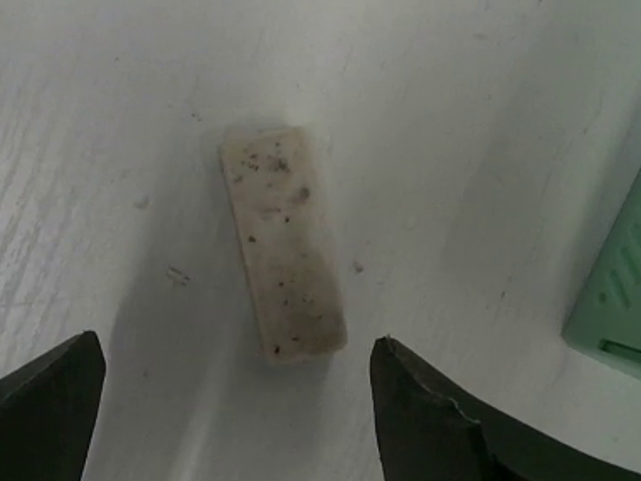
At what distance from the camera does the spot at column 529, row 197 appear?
I'd estimate 6.9 inches.
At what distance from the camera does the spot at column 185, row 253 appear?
I'd estimate 6.3 inches.
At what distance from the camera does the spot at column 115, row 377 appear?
I'd estimate 6.2 inches.
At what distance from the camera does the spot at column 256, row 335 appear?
I'd estimate 6.5 inches.
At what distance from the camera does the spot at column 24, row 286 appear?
I'd estimate 6.0 inches.
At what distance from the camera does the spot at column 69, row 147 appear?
I'd estimate 6.1 inches.
